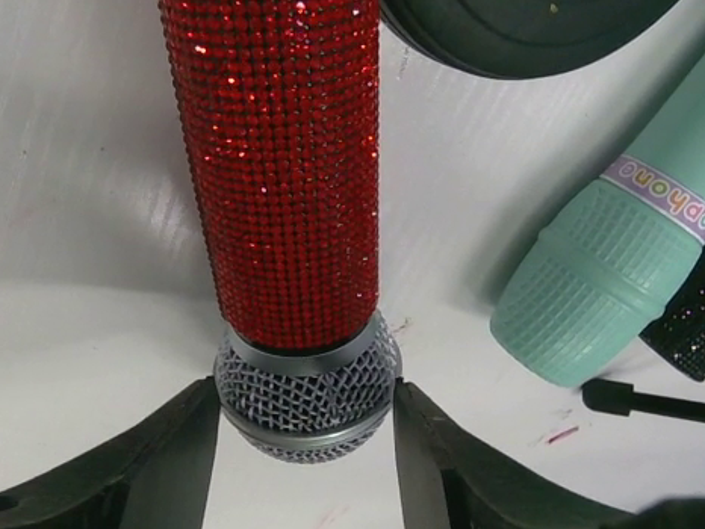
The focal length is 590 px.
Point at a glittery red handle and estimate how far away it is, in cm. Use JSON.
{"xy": [271, 27], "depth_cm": 9.3}
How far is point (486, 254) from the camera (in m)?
0.20
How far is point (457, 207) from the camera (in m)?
0.18
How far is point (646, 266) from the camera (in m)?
0.17
